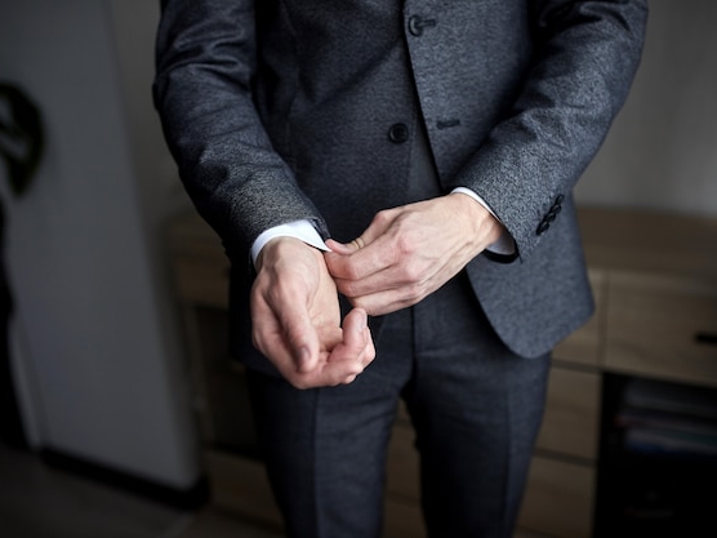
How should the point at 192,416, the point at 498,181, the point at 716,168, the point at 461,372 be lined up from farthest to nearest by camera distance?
the point at 192,416 > the point at 716,168 > the point at 461,372 > the point at 498,181

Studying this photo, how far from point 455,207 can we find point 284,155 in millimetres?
269

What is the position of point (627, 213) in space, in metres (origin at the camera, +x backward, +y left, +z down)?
(-1.68, -0.59, -0.12)

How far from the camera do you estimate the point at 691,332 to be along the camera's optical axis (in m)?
1.33

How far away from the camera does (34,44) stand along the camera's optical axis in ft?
5.78

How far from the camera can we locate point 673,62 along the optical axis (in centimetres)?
158

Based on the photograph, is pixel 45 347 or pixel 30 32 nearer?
pixel 30 32

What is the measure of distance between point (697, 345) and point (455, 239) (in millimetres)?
812

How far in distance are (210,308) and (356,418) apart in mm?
987

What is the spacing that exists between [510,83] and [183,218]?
1080 millimetres

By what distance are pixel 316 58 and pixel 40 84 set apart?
1.17 metres

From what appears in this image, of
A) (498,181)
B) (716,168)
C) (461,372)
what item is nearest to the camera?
(498,181)

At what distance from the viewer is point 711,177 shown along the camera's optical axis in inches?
63.7

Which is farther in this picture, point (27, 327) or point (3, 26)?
point (27, 327)

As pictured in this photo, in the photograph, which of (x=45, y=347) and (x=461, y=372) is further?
(x=45, y=347)

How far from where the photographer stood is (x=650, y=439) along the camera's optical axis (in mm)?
1484

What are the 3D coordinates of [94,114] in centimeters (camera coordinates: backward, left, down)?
(-173, 59, -35)

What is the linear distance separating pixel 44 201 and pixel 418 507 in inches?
46.1

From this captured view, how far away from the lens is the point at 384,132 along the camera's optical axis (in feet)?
2.81

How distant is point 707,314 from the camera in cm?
131

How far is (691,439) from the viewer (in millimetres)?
1461

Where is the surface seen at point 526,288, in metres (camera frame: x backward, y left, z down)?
(-0.91, -0.20, 0.02)

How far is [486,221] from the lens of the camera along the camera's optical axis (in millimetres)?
759
